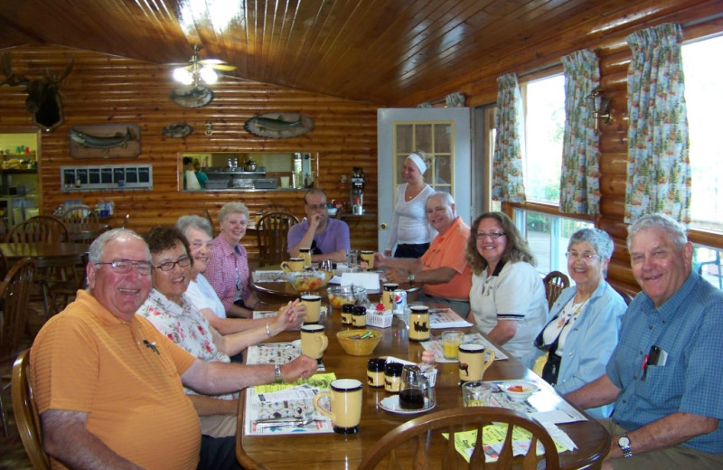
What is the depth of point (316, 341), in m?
2.154
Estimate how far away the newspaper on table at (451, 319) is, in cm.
281.1
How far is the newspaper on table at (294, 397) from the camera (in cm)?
179.9
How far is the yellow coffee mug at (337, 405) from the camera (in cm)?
159.5
